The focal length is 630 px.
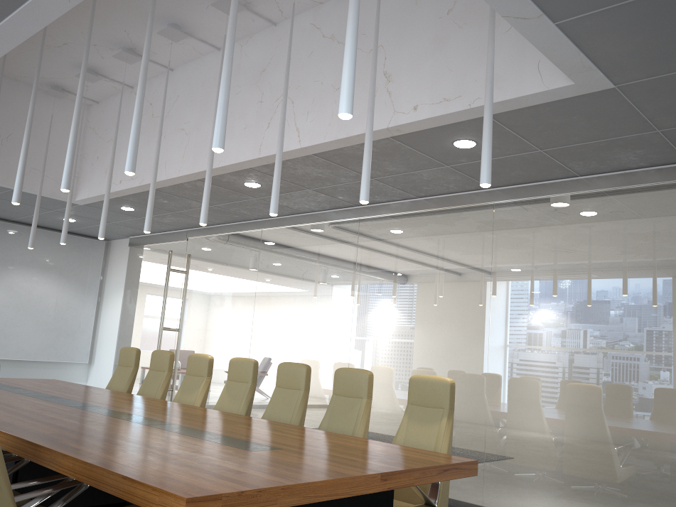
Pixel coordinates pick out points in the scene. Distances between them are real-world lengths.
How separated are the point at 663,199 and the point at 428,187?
2447 millimetres

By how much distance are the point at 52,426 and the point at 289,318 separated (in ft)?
16.3

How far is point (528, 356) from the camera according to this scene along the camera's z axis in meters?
6.53

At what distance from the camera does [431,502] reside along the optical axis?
15.4 ft

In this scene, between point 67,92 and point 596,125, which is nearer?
point 596,125

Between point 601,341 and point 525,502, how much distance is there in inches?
69.8

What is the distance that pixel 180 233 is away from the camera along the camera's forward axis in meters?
11.3

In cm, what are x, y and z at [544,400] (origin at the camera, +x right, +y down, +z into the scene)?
(207, 148, 634)

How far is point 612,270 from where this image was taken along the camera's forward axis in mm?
6100

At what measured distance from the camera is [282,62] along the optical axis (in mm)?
6630

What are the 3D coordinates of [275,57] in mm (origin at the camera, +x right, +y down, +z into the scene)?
(-669, -2103, 6729)

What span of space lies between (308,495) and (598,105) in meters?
3.51

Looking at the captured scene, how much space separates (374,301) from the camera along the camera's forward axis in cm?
803

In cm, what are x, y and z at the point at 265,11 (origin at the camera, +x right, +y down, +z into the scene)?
(-76, -253, 658)

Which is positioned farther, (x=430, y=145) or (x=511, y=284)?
(x=511, y=284)

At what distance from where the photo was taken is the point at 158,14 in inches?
268

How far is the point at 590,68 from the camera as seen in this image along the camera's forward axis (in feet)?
13.5

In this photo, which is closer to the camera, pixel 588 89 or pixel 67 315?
pixel 588 89

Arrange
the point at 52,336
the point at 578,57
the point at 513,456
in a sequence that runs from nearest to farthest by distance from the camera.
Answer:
1. the point at 578,57
2. the point at 513,456
3. the point at 52,336

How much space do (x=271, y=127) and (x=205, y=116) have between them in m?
1.28

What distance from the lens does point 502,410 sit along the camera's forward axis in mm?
6623

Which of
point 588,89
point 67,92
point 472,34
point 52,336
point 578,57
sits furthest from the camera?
point 52,336

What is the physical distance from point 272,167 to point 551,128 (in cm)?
305
